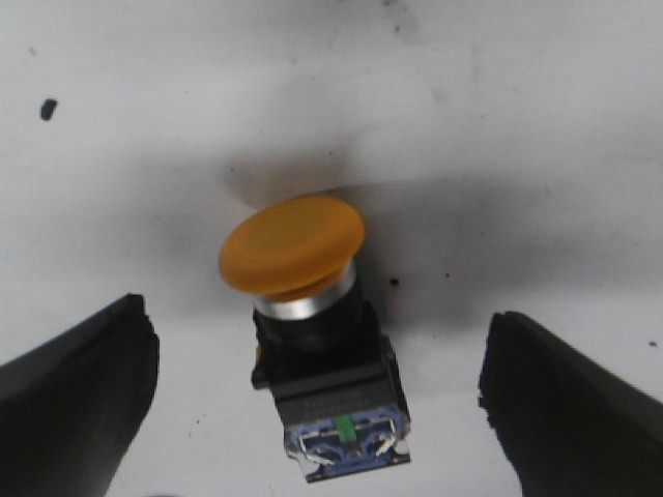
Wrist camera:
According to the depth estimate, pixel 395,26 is 128 mm from the camera.
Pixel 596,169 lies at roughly 145 mm from the camera.
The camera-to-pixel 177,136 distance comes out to 136 mm.
